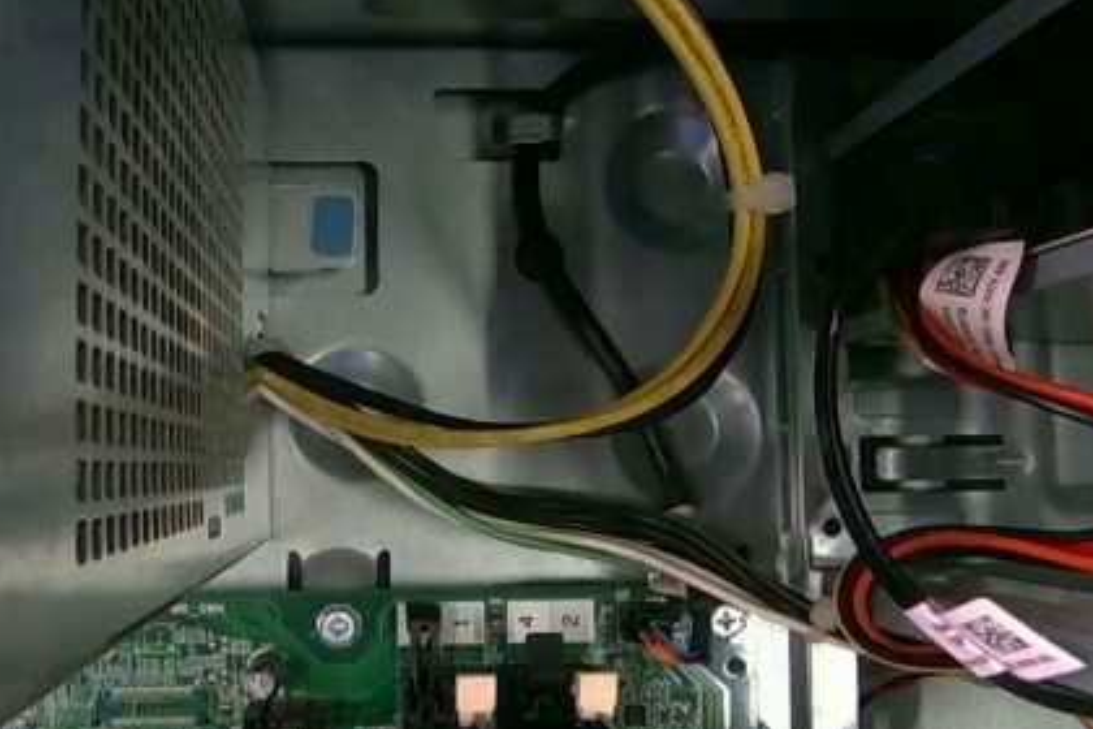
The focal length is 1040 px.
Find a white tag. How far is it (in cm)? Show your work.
Position in the image: (966, 290)
Edge pixels: (965, 344), (974, 245)
Size in pixels = √((974 − 965)² + (344 − 245)²) = 99 px
Real size ≈ 1.4 cm
Distance from the camera = focal length × real size ÷ size in pixels = 1040 × 1.4 ÷ 99 = 14.7 cm
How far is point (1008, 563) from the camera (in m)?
0.149
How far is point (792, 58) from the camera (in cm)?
20.8
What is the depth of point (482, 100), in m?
0.210
